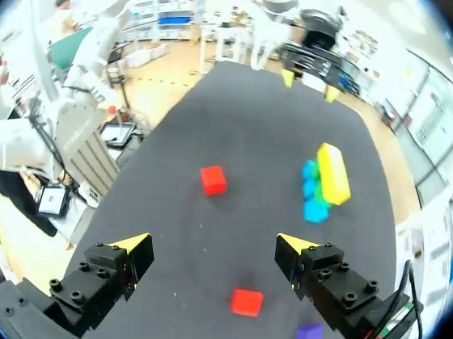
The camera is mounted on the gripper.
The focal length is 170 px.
left or right: which way does the blue cube located at 315,212 go to reach the red cube located at 212,176?
A: right
B: left
Answer:
B
Tell me whether the red cube located at 212,176 is left or right of the yellow cube located at 332,170 in the image.
A: right
B: left
Answer:
B
Does the red cube located at 212,176 measure narrower than 4.9 centimetres?
A: Yes
B: No
Answer:
A
